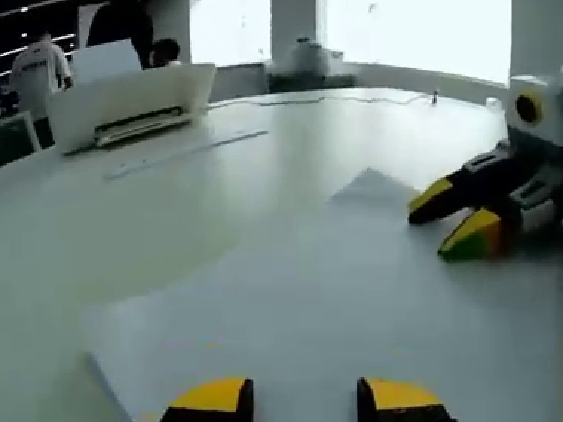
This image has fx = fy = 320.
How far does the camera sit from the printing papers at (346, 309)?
About 0.159 m
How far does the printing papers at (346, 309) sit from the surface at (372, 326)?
About 0.017 m
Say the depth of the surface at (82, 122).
About 0.575 m
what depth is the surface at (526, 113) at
About 0.186 m
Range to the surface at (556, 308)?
About 0.134 m
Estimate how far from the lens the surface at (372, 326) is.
About 0.146 m
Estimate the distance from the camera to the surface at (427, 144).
About 0.488 m
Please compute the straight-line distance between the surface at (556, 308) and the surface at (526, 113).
About 0.152 m
